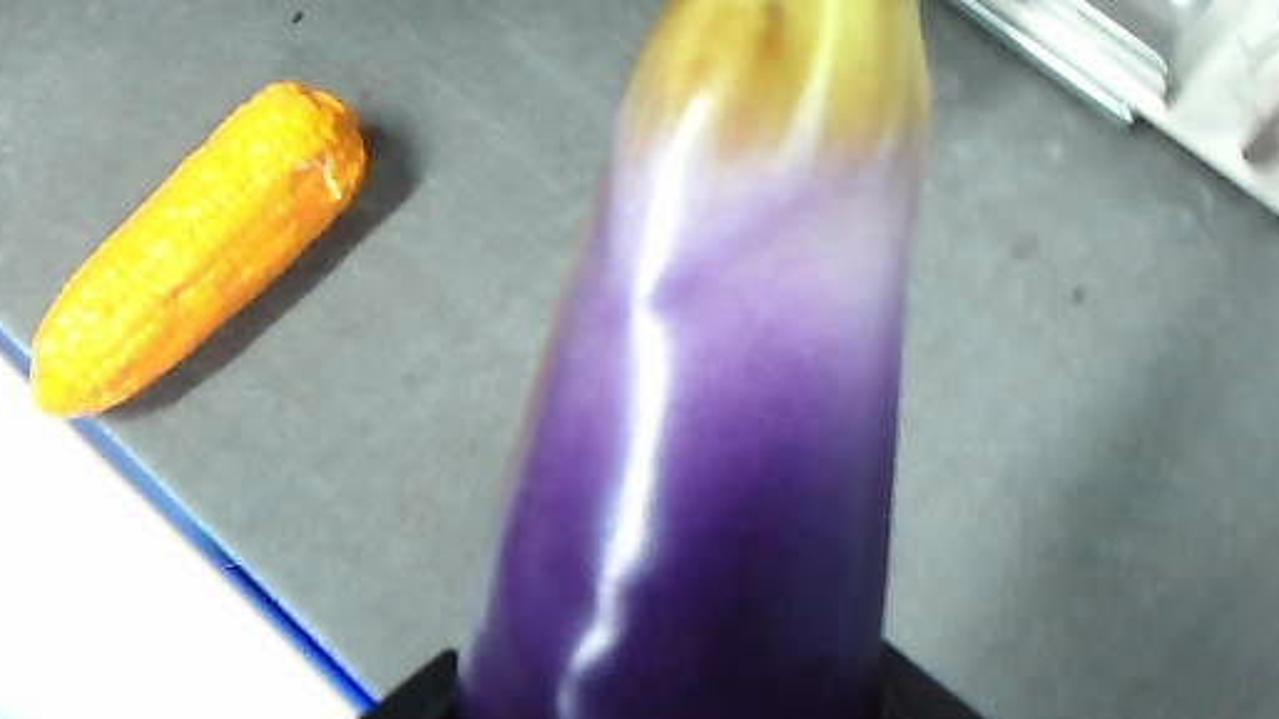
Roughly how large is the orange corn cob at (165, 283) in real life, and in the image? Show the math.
True span ≈ 13.6 cm
Edges: (42, 408), (344, 105)
Span in pixels = sqrt((344 - 42)^2 + (408 - 105)^2) = 428 px
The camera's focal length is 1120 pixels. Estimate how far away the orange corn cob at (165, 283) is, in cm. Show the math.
Distance = focal length * true span / span in pixels = 1120 * 13.6 / 428 = 35.6 cm
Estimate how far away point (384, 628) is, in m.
0.36
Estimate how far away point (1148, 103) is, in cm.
36.8
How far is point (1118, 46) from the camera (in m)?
0.36
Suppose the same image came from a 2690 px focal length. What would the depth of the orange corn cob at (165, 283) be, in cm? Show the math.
Distance = focal length * true span / span in pixels = 2690 * 13.6 / 428 = 85.5 cm
